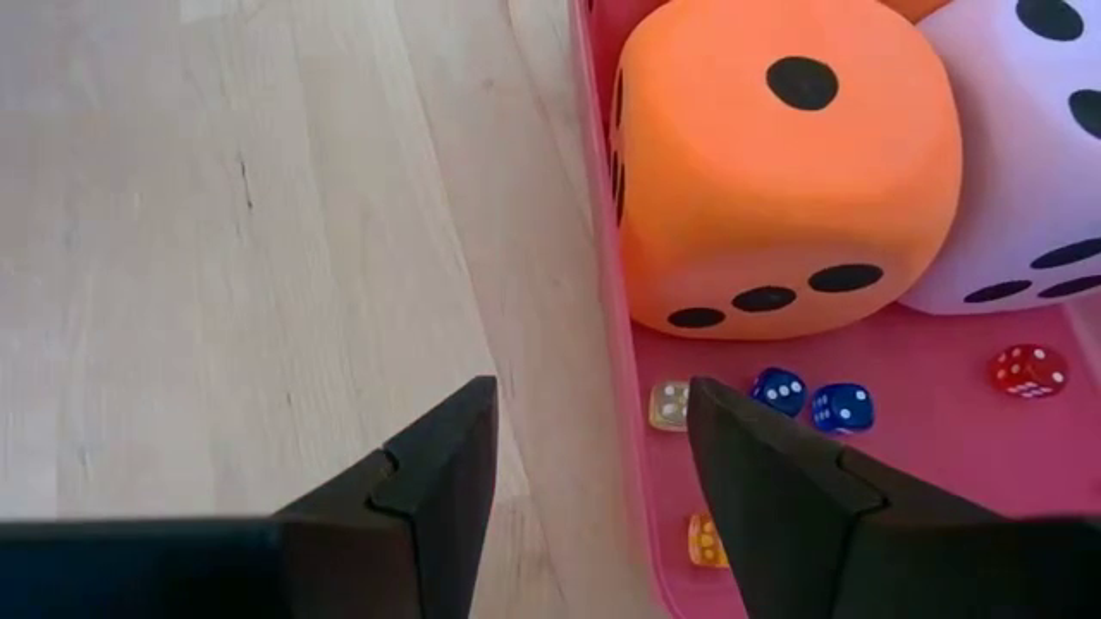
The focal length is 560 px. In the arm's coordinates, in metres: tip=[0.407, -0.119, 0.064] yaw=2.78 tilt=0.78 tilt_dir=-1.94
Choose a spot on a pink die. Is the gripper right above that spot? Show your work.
Pink die: pixel (1019, 260)
Going straight down, the gripper lands at: (577, 464)
Error right in the image ~ 0.119 m
Error up in the image ~ 0.046 m
Image right, in the arm's axes = (cos(yaw), sin(yaw)) = (cos(2.78), sin(2.78)) = (-0.935, 0.354)
Image up, in the arm's axes = (-sin(yaw), cos(yaw)) = (-0.354, -0.935)
Move = error right * image right + error up * image up = 0.119 * (-0.935, 0.354) + 0.046 * (-0.354, -0.935) = (-0.128, -0.001) m
New position = tip + move = (0.407, -0.119) + (-0.128, -0.001) = (0.279, -0.120) m
Distance to move = sqrt((-0.128)**2 + (-0.001)**2) = 0.128 m
Lined up (within 0.02 m)? 0.128 >= 0.02, so no
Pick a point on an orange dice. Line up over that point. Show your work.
Orange dice: pixel (785, 129)
Going straight down, the gripper lands at: (577, 464)
Error right in the image ~ 0.043 m
Error up in the image ~ 0.061 m
Image right, in the arm's axes = (cos(yaw), sin(yaw)) = (cos(2.78), sin(2.78)) = (-0.935, 0.354)
Image up, in the arm's axes = (-sin(yaw), cos(yaw)) = (-0.354, -0.935)
Move = error right * image right + error up * image up = 0.043 * (-0.935, 0.354) + 0.061 * (-0.354, -0.935) = (-0.062, -0.042) m
New position = tip + move = (0.407, -0.119) + (-0.062, -0.042) = (0.345, -0.161) m
Distance to move = sqrt((-0.062)**2 + (-0.042)**2) = 0.075 m
Lined up before moving (within 0.02 m)? 0.075 >= 0.02, so no
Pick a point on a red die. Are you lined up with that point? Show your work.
Red die: pixel (1029, 367)
Going straight down, the gripper lands at: (577, 464)
Error right in the image ~ 0.149 m
Error up in the image ~ 0.030 m
Image right, in the arm's axes = (cos(yaw), sin(yaw)) = (cos(2.78), sin(2.78)) = (-0.935, 0.354)
Image up, in the arm's axes = (-sin(yaw), cos(yaw)) = (-0.354, -0.935)
Move = error right * image right + error up * image up = 0.149 * (-0.935, 0.354) + 0.030 * (-0.354, -0.935) = (-0.150, 0.025) m
New position = tip + move = (0.407, -0.119) + (-0.150, 0.025) = (0.257, -0.094) m
Distance to move = sqrt((-0.150)**2 + 0.025**2) = 0.152 m
Lined up (within 0.02 m)? 0.152 >= 0.02, so no
